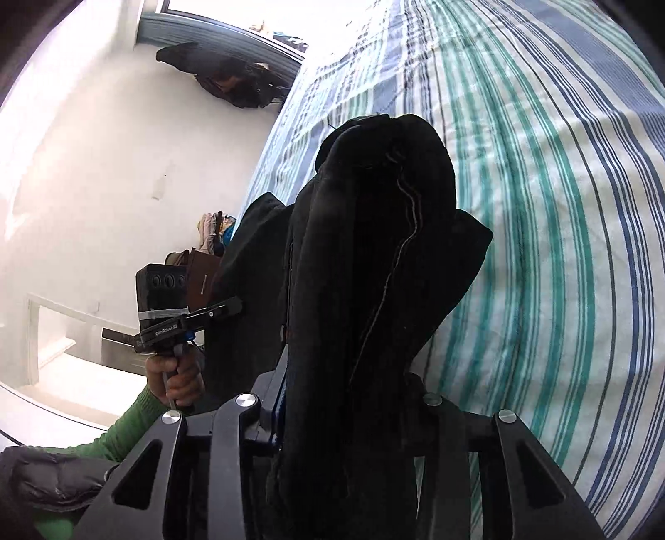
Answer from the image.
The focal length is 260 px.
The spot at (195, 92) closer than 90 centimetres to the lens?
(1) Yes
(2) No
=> 2
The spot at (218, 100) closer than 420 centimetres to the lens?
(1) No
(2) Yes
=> 2
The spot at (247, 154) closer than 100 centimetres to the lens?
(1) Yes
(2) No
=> 2
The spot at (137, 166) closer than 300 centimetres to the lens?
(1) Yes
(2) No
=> 1
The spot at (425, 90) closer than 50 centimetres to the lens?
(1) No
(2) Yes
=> 2
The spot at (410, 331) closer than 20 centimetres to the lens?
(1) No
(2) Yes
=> 2
